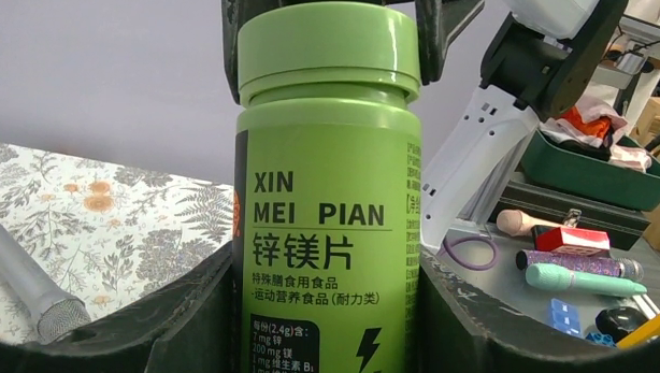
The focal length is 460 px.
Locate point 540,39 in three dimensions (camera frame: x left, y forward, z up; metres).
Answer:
(-0.219, 0.480, 0.153)

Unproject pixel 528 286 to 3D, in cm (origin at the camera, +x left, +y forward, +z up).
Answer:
(-33.2, 76.5, -16.7)

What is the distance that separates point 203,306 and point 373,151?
1.93 inches

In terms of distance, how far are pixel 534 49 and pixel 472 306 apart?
44.6 centimetres

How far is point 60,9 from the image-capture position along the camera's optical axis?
2.228 ft

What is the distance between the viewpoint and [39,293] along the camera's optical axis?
0.485 m

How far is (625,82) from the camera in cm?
91.3

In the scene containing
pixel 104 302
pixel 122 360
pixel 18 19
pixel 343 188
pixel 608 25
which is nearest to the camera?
pixel 122 360

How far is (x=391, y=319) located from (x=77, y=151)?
0.833m

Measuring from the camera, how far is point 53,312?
1.522 ft

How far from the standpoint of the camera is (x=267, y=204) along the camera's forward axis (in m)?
0.103

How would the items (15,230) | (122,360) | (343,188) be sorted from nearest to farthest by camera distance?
(122,360)
(343,188)
(15,230)

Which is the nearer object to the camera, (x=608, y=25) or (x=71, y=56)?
(x=608, y=25)

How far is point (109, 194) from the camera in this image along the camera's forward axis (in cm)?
70.7

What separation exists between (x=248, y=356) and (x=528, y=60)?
1.490ft

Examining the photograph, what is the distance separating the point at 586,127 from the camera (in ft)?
3.051

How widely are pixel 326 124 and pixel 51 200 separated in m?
0.693

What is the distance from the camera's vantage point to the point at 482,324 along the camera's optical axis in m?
0.082

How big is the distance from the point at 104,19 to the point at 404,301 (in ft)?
2.416

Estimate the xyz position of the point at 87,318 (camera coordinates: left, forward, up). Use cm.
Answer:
(25.3, 47.8, -13.8)

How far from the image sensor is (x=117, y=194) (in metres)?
0.713

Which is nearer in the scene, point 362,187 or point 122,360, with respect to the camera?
point 122,360

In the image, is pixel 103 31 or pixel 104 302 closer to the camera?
pixel 104 302
